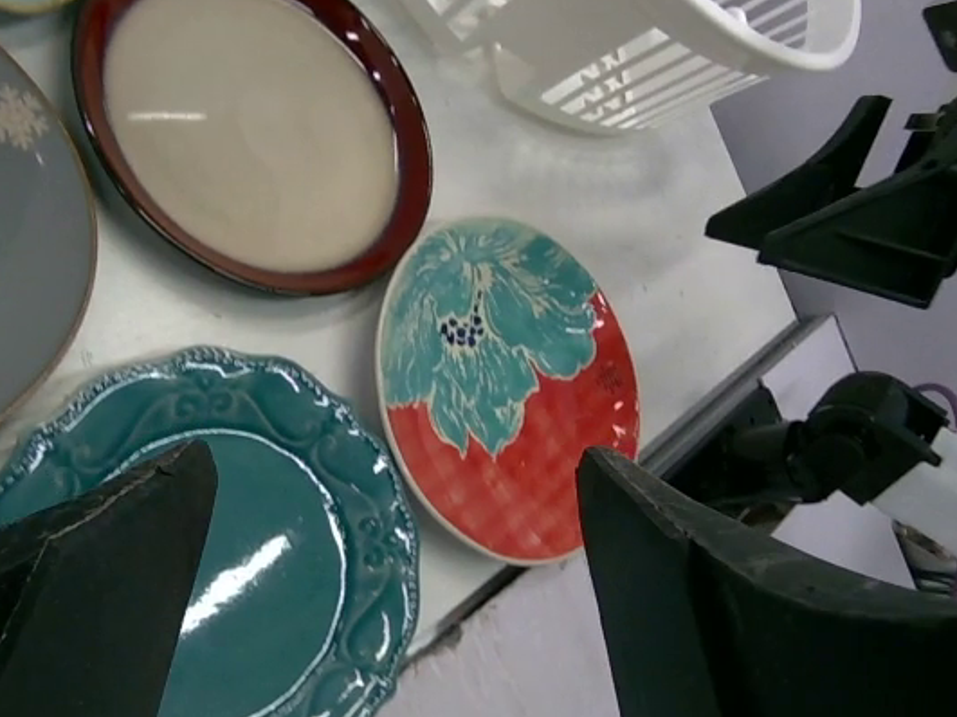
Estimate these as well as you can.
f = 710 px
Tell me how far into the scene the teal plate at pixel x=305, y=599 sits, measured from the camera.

341 mm

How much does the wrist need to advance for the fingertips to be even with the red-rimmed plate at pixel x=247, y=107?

278 mm

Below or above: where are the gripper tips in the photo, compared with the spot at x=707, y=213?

below

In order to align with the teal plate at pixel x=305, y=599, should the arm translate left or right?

left

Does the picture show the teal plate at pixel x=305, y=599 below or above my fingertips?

below

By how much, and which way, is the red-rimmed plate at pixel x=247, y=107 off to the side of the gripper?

left: 89 mm

